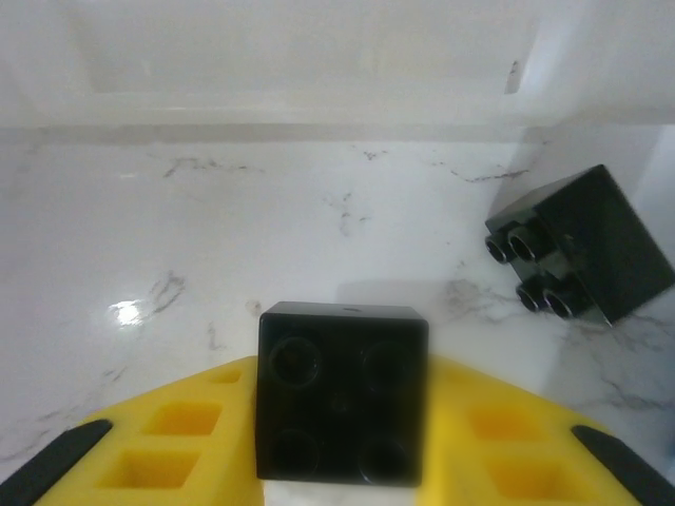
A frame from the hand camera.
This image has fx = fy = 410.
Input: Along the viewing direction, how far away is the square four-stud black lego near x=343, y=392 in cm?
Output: 7.4
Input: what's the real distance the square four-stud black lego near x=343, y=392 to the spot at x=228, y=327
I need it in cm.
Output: 5.7
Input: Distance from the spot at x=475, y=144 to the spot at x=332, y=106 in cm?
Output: 4.4
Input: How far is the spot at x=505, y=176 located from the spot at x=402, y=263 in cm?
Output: 4.0
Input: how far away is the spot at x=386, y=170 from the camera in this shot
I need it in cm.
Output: 12.3
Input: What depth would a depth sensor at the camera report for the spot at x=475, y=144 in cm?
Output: 12.3
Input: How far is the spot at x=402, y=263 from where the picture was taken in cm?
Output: 12.1
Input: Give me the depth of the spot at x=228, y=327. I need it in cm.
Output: 12.1
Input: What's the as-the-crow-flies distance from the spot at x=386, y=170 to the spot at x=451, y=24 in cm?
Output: 4.9
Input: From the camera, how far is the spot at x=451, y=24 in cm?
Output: 12.4
